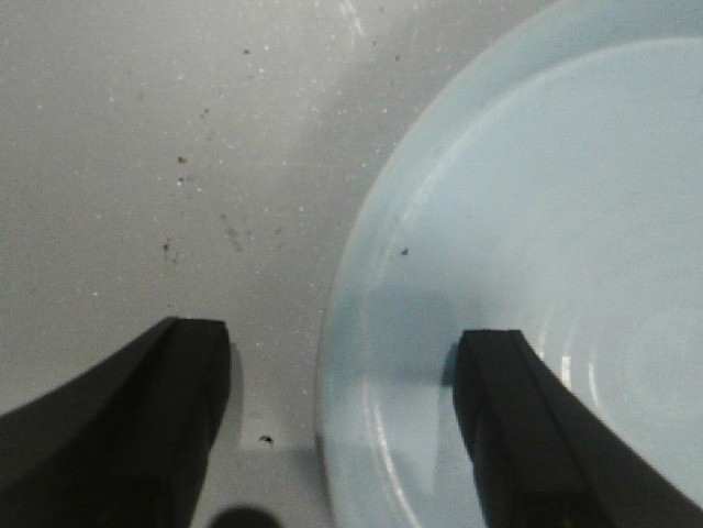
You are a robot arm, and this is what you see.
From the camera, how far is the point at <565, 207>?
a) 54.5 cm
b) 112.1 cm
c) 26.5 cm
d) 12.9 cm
d)

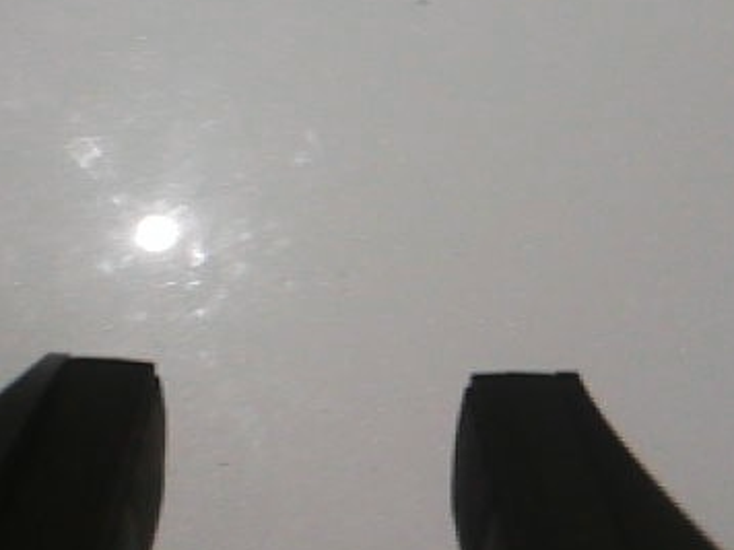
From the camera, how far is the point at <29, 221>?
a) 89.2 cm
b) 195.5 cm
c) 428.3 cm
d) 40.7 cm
d)

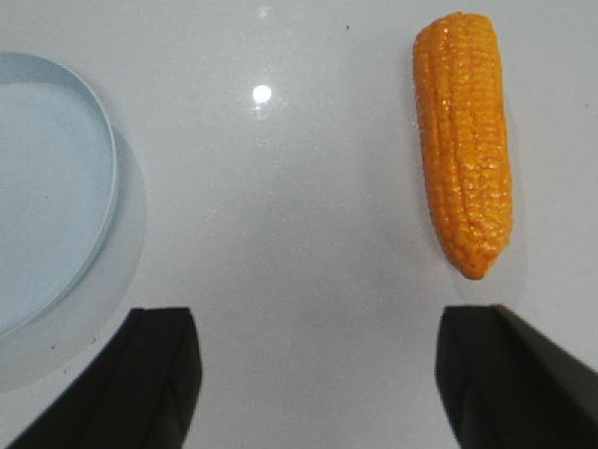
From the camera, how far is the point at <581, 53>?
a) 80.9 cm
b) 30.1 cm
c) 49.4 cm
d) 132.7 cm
b)

